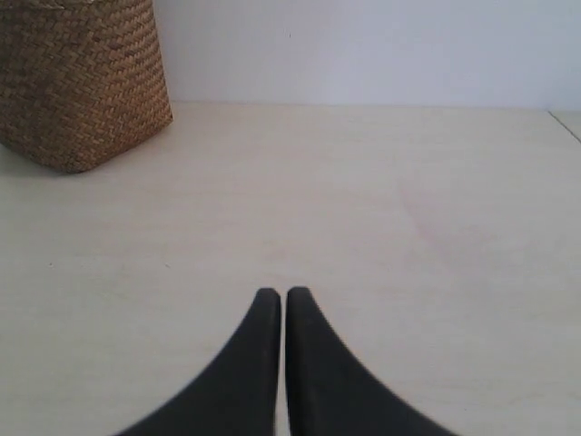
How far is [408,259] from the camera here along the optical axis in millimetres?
393

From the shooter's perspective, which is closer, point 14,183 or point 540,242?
point 540,242

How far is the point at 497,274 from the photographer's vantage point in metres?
0.378

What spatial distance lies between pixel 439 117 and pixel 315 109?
0.578ft

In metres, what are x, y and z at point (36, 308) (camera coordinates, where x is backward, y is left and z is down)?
(-0.345, 0.193, 0.084)

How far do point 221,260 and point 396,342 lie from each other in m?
0.161

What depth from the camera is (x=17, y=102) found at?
444mm

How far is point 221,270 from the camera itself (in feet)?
1.248

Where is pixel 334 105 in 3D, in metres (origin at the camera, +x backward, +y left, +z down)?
(-0.666, -0.068, -0.137)

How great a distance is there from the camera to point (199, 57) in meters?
0.623

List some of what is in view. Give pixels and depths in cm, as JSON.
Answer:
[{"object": "basket", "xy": [82, 82], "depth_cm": 44.5}]

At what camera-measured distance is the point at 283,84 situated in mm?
643

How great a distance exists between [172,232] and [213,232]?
0.039m

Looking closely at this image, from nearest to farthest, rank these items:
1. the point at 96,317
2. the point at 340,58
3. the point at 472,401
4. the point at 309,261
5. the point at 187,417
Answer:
1. the point at 187,417
2. the point at 472,401
3. the point at 96,317
4. the point at 309,261
5. the point at 340,58

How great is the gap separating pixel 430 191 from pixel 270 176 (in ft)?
0.573

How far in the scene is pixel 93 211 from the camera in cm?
44.9

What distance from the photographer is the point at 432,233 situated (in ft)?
1.387

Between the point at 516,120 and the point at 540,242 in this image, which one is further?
the point at 516,120
